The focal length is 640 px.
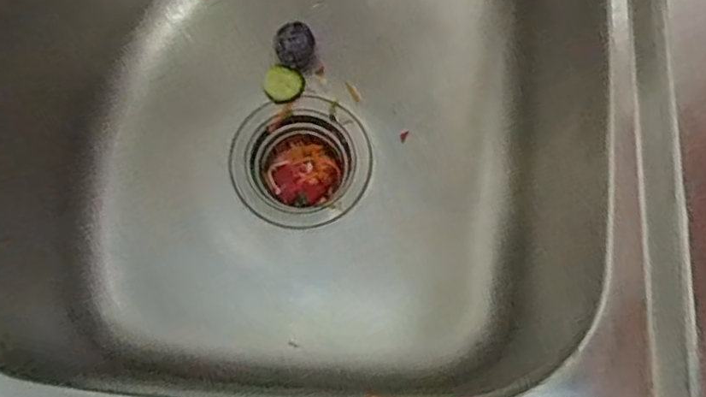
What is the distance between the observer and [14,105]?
18.71 inches

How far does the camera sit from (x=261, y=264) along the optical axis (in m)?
0.483

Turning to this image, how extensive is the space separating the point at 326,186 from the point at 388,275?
0.109 metres

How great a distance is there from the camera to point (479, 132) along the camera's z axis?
520mm

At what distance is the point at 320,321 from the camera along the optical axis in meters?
0.471

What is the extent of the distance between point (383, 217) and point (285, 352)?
127 millimetres

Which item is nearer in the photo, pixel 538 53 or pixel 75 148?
pixel 75 148

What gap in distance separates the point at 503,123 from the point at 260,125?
199mm

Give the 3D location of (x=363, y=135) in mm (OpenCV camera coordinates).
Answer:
(9, -51, 521)

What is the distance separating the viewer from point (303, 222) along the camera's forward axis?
499mm

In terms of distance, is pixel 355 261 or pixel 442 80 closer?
pixel 355 261

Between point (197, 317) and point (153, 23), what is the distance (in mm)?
246

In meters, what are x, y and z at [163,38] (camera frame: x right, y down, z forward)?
(-0.156, -0.132, 0.533)

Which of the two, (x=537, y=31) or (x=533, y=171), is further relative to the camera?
(x=537, y=31)

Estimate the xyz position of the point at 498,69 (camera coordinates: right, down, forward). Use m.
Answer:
(0.124, -0.110, 0.543)

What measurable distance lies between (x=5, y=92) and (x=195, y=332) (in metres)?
0.222

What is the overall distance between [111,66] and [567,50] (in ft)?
1.230

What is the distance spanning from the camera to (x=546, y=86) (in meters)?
0.528

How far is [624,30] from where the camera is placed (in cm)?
35.3

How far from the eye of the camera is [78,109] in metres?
0.494

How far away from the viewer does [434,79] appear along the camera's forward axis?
0.544m
